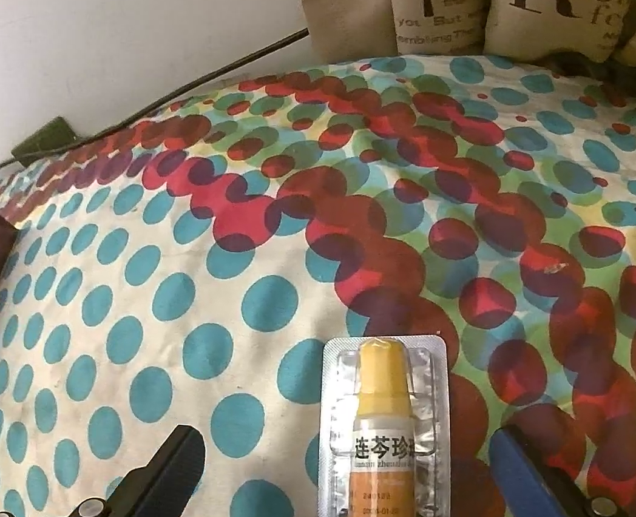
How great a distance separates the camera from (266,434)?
0.390 feet

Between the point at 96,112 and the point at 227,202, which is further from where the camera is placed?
the point at 96,112

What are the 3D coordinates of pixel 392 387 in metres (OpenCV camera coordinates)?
(0.022, 0.038, 0.104)

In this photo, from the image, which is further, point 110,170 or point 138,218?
point 110,170

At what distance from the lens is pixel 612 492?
0.078 meters

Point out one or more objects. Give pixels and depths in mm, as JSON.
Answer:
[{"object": "little bottle pack", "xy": [385, 448], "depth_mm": 93}]

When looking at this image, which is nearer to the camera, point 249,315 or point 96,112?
point 249,315

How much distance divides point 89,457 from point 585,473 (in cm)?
20.3

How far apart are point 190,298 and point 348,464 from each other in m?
0.099

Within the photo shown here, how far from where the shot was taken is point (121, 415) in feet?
0.449

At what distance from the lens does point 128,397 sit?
0.141 meters

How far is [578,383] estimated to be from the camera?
0.103 meters

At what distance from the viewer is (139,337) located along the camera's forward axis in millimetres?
156

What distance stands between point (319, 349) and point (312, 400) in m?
0.019

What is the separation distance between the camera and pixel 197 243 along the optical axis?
6.96 inches

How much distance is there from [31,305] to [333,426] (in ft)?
0.705

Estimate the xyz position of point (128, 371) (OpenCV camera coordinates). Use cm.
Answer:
(-8.7, 4.7, 14.8)

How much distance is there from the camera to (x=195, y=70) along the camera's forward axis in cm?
26.2
